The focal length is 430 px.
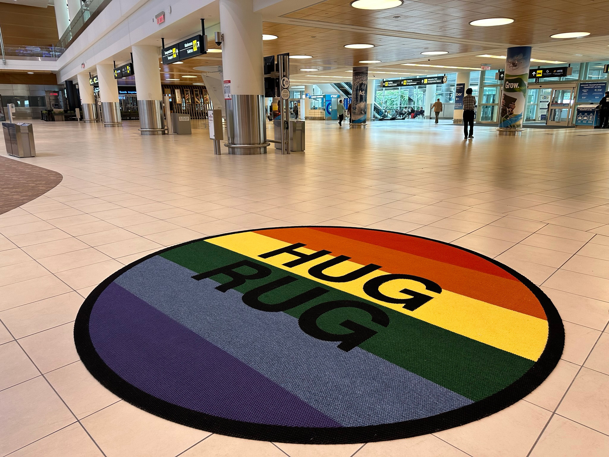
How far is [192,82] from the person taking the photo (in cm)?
3362

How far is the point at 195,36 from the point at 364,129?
36.5 feet

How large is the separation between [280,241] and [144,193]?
3019mm

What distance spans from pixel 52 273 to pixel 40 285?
21 centimetres

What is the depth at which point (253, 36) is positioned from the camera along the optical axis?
9500 mm

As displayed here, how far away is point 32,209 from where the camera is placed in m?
4.98

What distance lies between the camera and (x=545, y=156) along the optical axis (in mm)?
9609

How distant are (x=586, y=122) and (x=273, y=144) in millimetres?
16984

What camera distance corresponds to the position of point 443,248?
3422 millimetres

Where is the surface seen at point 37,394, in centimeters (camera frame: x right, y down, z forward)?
(-110, 68, 178)

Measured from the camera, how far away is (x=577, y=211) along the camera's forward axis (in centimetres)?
466

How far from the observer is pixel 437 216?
4.48 metres

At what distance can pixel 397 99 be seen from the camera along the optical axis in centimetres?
4028

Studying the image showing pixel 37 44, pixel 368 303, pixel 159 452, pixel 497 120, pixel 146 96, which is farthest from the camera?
pixel 37 44

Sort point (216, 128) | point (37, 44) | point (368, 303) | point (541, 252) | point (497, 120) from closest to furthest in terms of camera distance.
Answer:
point (368, 303), point (541, 252), point (216, 128), point (497, 120), point (37, 44)

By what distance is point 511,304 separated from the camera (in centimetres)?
247

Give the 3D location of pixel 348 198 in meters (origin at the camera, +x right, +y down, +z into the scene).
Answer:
(0.55, -0.38, 5.37)

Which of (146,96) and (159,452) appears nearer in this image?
(159,452)

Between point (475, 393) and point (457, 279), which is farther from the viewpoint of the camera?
point (457, 279)

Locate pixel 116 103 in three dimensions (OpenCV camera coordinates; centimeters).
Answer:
(-1004, -663, 2300)

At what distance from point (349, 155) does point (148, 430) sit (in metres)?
8.96

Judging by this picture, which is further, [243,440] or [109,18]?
[109,18]

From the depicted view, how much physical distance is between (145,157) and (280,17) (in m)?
4.59
